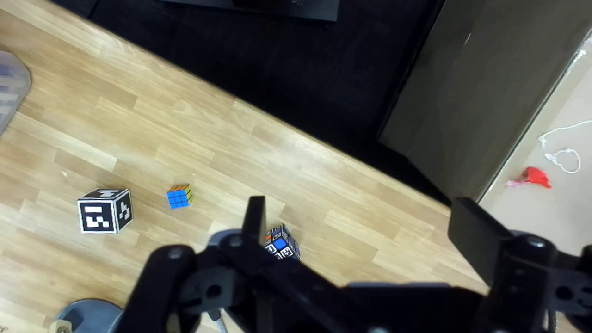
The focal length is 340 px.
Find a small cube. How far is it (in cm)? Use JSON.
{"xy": [179, 194], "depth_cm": 53.1}
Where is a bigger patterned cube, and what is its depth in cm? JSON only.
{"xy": [282, 246], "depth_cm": 53.3}
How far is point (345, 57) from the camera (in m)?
1.20
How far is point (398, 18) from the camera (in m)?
1.17
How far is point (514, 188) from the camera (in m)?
0.51
